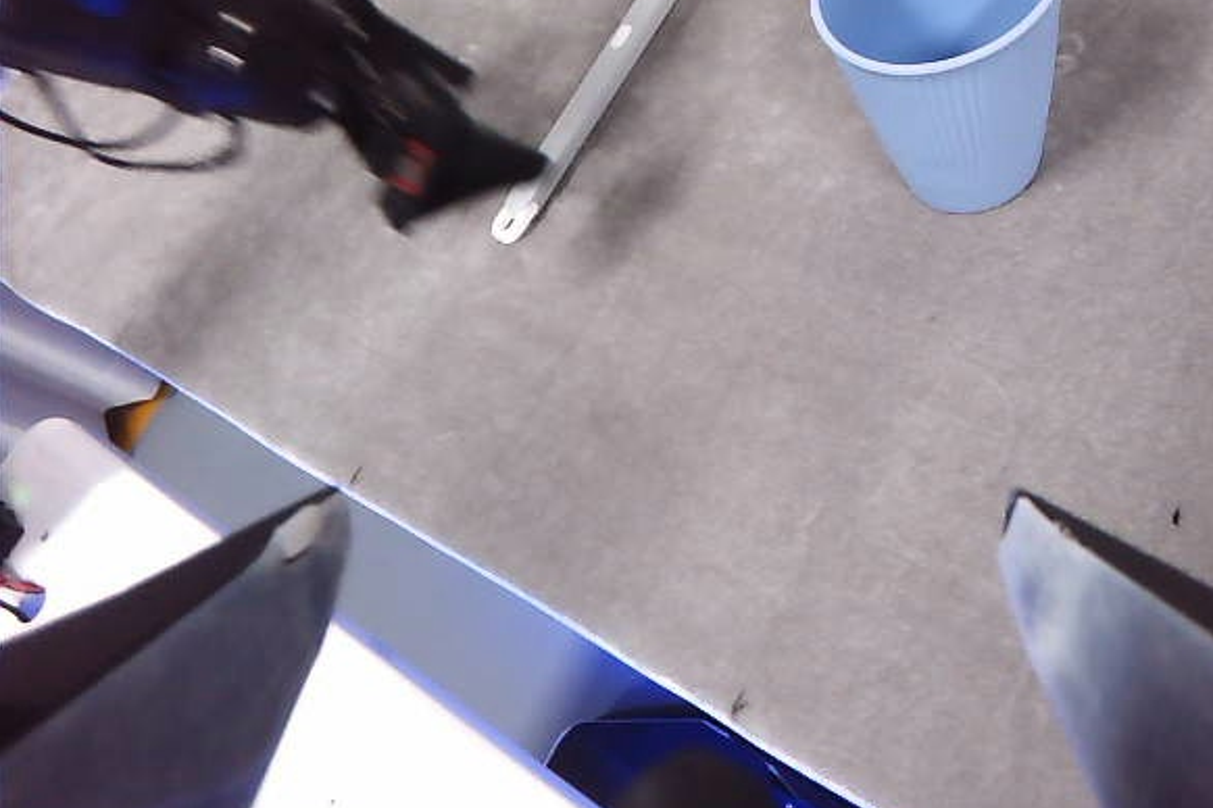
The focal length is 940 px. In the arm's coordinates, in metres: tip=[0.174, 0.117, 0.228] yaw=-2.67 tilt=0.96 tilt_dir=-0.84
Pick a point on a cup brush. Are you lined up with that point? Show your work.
Cup brush: pixel (626, 48)
Spot straight below the gripper: (900, 735)
Error right in the picture ≈ -0.101 m
Error up in the picture ≈ 0.335 m
Picture right, in the arm's axes = (cos(yaw), sin(yaw)) = (cos(-2.67), sin(-2.67)) = (-0.891, -0.454)
Picture up, in the arm's axes = (-sin(yaw), cos(yaw)) = (0.454, -0.891)
Move = error right * picture right + error up * picture up = -0.101 * (-0.891, -0.454) + 0.335 * (0.454, -0.891) = (0.242, -0.253) m
Target = tip + move = (0.174, 0.117) + (0.242, -0.253) = (0.416, -0.136) m
Distance to move = sqrt(0.242^2 + (-0.253)^2) = 0.350 m
Lined up (within 0.02 m)? 0.350 >= 0.02, so no
